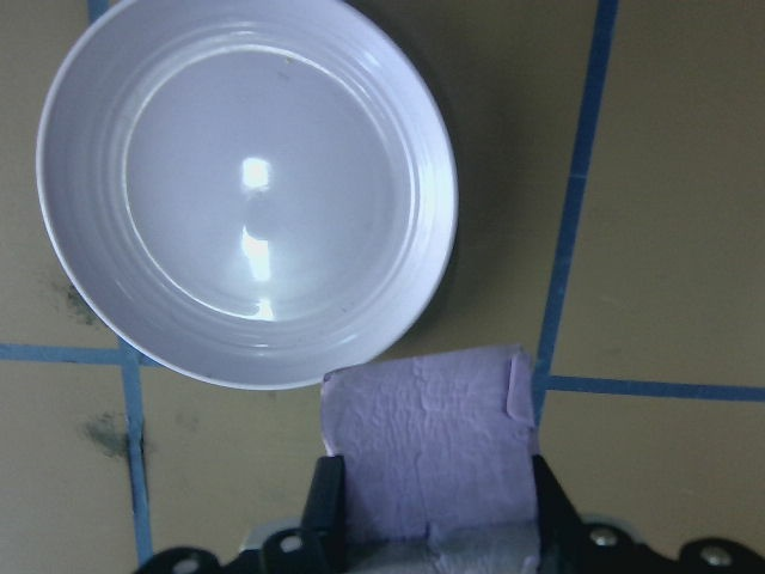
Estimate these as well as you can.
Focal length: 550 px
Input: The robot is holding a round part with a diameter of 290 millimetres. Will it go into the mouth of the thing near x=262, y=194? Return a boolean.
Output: False
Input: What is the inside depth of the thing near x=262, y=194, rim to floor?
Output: About 23 millimetres
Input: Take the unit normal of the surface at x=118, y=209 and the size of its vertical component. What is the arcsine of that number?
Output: About 63°
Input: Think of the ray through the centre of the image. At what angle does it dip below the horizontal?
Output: About 71°
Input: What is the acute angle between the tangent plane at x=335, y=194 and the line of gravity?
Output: About 89°
